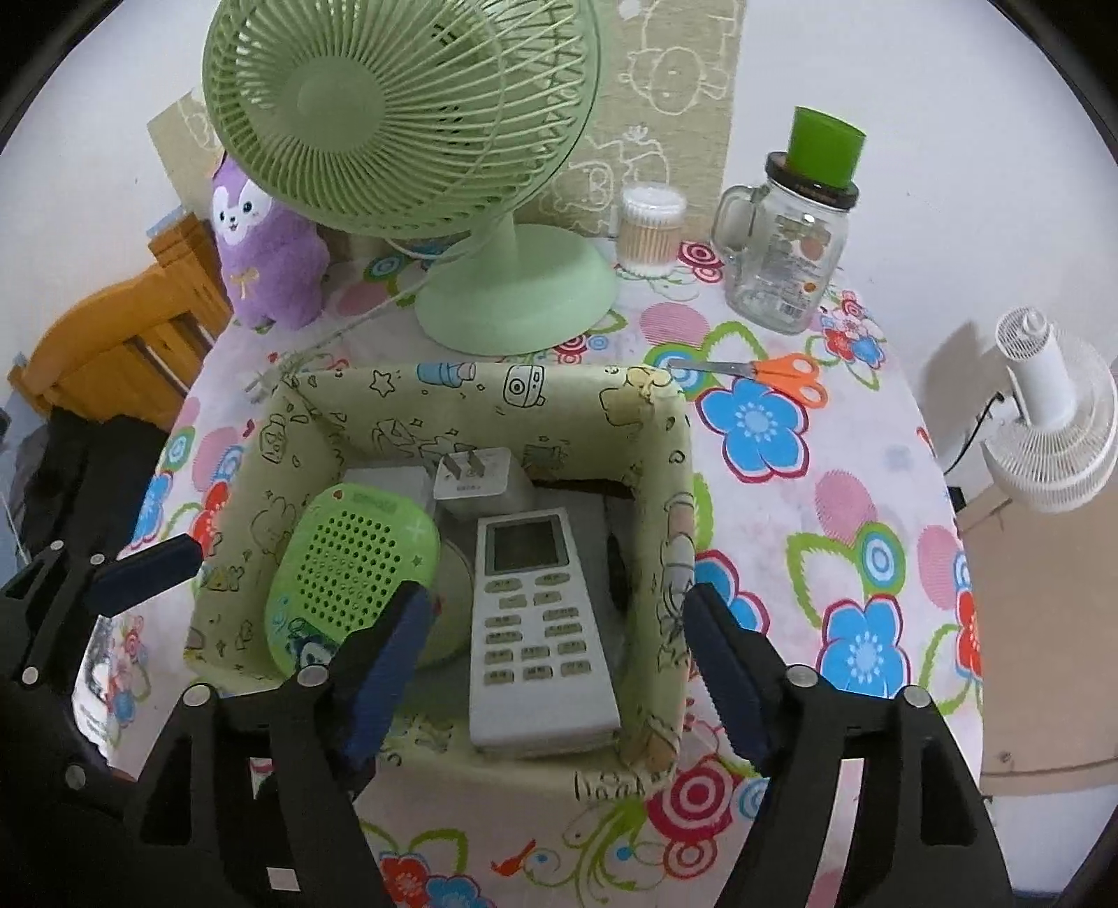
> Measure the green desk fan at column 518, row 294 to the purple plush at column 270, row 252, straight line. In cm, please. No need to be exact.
roughly 24 centimeters
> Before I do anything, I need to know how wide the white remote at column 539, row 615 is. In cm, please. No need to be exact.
roughly 4 centimeters
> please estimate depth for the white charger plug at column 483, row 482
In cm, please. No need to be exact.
roughly 20 centimeters
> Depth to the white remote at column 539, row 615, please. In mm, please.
roughly 147 millimeters
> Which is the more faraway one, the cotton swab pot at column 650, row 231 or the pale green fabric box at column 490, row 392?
the cotton swab pot
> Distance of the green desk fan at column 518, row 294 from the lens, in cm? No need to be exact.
roughly 31 centimeters
